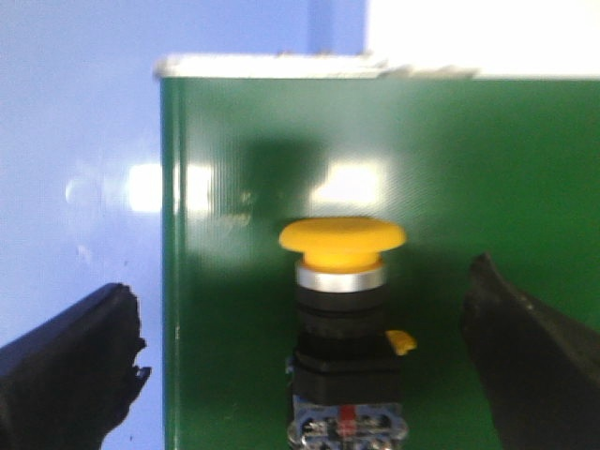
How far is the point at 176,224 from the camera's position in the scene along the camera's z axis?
0.168m

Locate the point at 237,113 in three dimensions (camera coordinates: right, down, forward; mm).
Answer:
(-23, -33, 166)

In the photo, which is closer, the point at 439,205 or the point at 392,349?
the point at 392,349

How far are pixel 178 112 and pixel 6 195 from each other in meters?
0.122

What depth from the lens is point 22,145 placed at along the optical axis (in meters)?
0.226

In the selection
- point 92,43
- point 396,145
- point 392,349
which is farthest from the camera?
point 92,43

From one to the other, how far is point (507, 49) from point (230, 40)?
13.7cm

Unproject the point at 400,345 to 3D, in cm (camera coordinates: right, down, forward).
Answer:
(3.6, 5.0, 16.5)

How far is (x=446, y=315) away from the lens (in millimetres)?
172

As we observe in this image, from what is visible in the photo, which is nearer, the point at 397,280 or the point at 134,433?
the point at 397,280

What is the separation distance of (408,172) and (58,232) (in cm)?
17.2

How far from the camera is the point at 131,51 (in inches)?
8.90

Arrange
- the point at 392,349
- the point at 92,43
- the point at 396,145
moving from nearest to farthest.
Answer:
1. the point at 392,349
2. the point at 396,145
3. the point at 92,43

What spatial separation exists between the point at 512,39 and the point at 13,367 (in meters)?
0.241

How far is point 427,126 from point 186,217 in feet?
0.309

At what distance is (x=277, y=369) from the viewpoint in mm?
170

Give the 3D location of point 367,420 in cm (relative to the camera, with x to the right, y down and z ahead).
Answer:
(2.0, 6.5, 13.9)

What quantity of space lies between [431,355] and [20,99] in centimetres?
22.0

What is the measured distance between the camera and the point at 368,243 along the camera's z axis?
153mm

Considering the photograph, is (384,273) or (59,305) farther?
(59,305)

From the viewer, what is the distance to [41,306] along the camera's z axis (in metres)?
0.231

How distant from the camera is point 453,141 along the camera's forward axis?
168 millimetres

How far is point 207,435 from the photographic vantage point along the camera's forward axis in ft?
0.560
